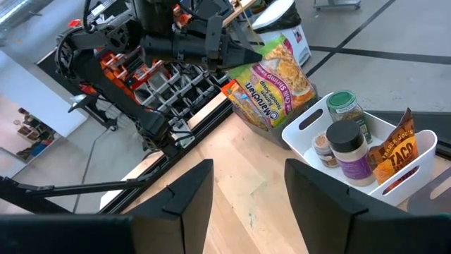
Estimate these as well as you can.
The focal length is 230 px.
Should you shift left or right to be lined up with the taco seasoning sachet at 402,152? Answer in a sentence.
To line up with the taco seasoning sachet at 402,152, the gripper must shift right.
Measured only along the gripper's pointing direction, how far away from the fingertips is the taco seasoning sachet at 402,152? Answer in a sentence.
Moving straight along its axis, the tool tip reaches the level of the taco seasoning sachet at 402,152 after 158 mm.
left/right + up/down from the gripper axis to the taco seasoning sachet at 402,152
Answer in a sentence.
In the gripper's frame, pointing the fingers straight at the taco seasoning sachet at 402,152 calls for a shift of 207 mm right and 71 mm down.
